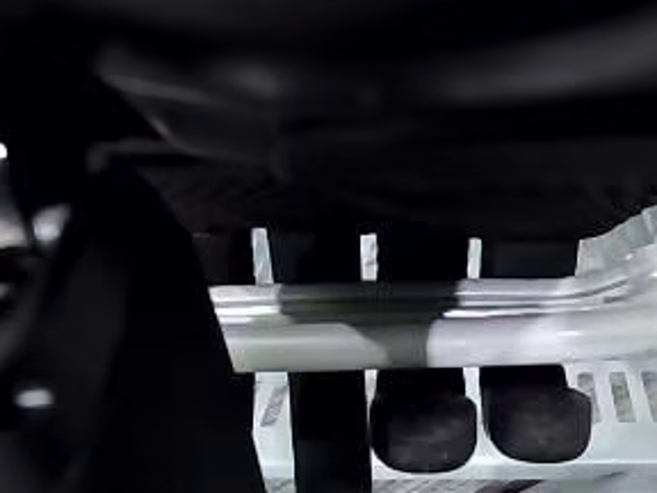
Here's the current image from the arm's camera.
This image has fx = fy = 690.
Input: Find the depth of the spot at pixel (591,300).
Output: 9.5 centimeters
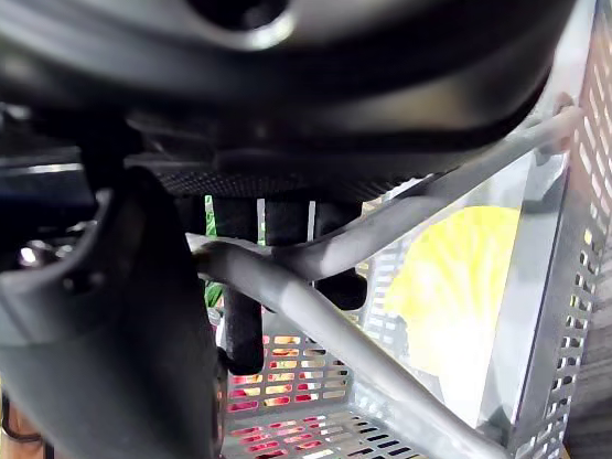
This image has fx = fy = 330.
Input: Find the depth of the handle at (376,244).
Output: 9.8 centimeters
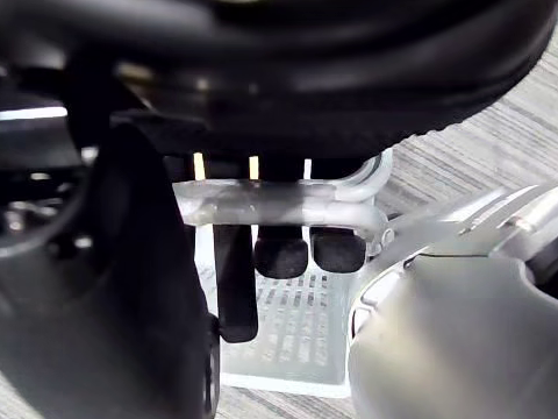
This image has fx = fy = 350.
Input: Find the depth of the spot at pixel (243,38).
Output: 4.5 centimeters
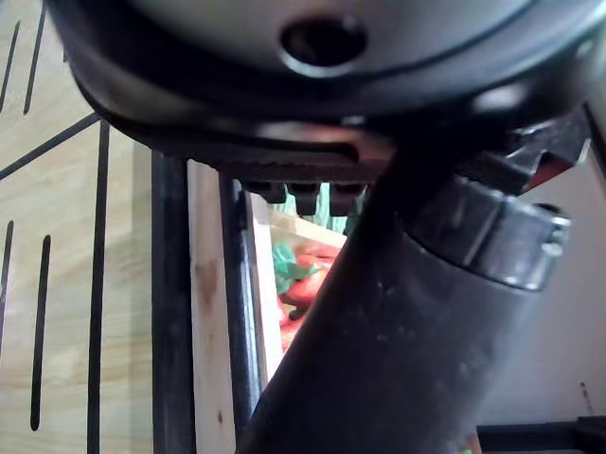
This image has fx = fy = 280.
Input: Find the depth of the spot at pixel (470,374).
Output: 4.9 centimeters
